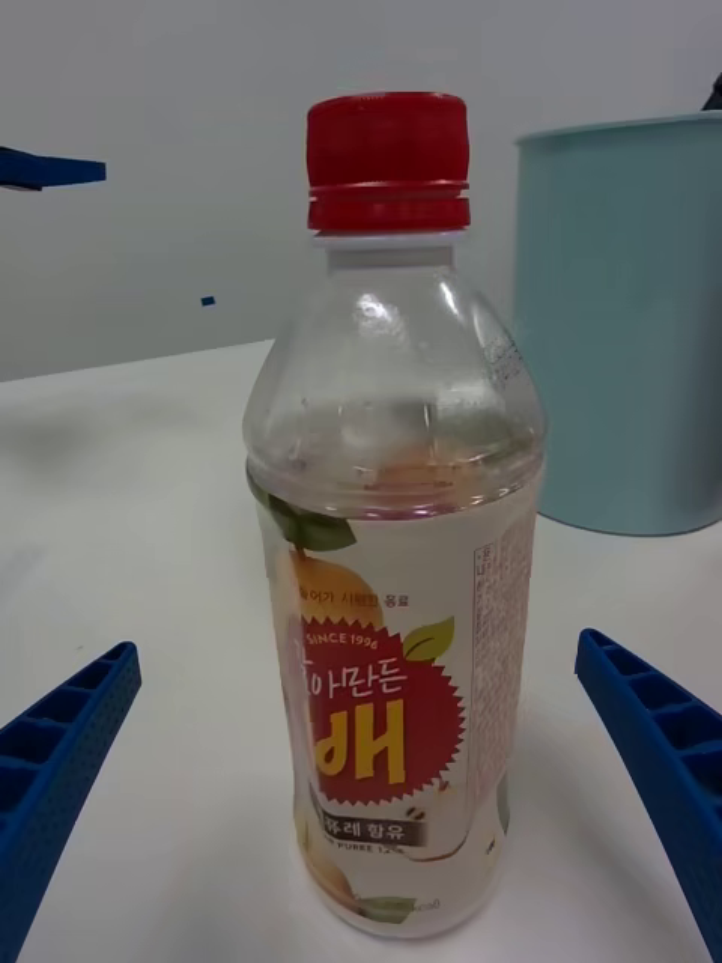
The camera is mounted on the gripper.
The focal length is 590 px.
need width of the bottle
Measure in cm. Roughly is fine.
6 centimeters

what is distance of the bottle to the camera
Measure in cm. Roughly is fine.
11 centimeters

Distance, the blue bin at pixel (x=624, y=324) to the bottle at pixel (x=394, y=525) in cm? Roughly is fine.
26 centimeters

